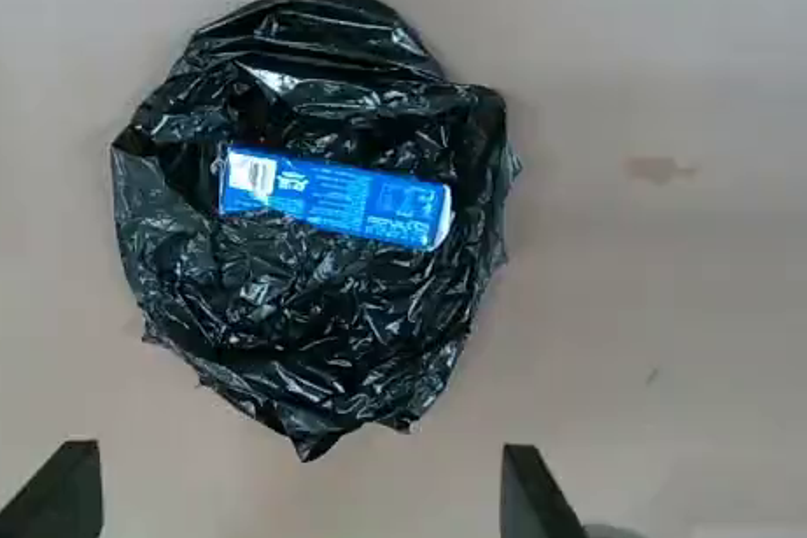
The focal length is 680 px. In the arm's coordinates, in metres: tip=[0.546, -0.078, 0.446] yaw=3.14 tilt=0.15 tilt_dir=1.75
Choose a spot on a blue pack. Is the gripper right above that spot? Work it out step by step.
Blue pack: pixel (333, 195)
Spot straight below the gripper: (324, 166)
Offset right in the image: about 0.007 m
Offset up in the image: about -0.024 m
Image right, in the arm's axes = (cos(yaw), sin(yaw)) = (cos(3.14), sin(3.14)) = (-1.000, 0.002)
Image up, in the arm's axes = (-sin(yaw), cos(yaw)) = (-0.002, -1.000)
Move = offset right * image right + offset up * image up = 0.007 * (-1.000, 0.002) + (-0.024) * (-0.002, -1.000) = (-0.007, 0.024) m
Goal = tip + move = (0.546, -0.078) + (-0.007, 0.024) = (0.539, -0.054) m
Length of the move = sqrt((-0.007)^2 + 0.024^2) = 0.025 m
Lined up (within 0.02 m)? 0.025 >= 0.02, so no
